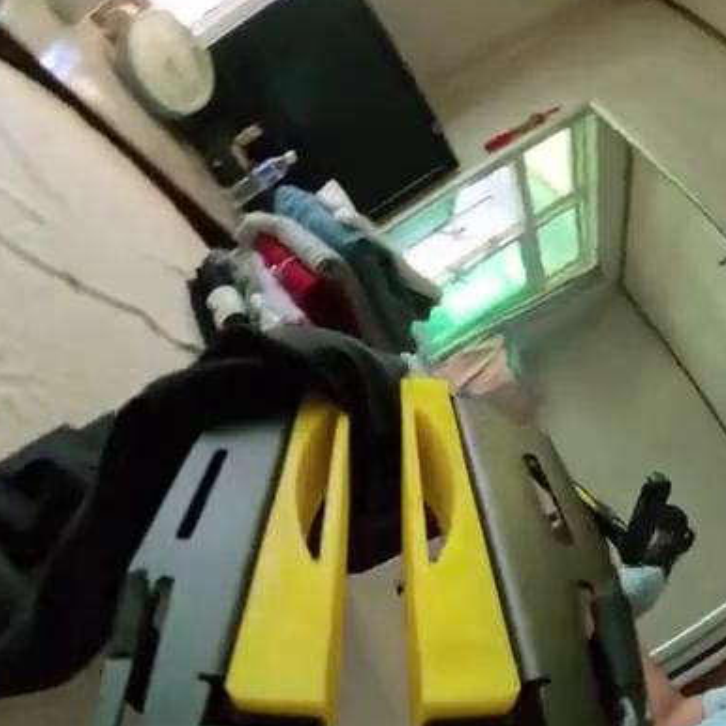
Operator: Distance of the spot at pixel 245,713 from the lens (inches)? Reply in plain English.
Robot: Measured from the camera, the spot at pixel 245,713 is 2.3 inches away.
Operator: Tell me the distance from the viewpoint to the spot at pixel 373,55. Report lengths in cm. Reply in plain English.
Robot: In this image, the depth of the spot at pixel 373,55 is roughly 170.2 centimetres.
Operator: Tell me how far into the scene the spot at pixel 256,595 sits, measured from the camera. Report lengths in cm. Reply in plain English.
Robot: Measured from the camera, the spot at pixel 256,595 is 7.3 centimetres away.
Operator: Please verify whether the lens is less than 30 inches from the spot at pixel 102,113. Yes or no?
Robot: No.
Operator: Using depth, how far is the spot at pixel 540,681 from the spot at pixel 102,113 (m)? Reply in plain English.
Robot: Measured point to point, the spot at pixel 540,681 and the spot at pixel 102,113 are 1.315 metres apart.
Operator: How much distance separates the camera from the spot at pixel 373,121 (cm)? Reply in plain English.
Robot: Relative to the camera, the spot at pixel 373,121 sits at a depth of 185.4 centimetres.
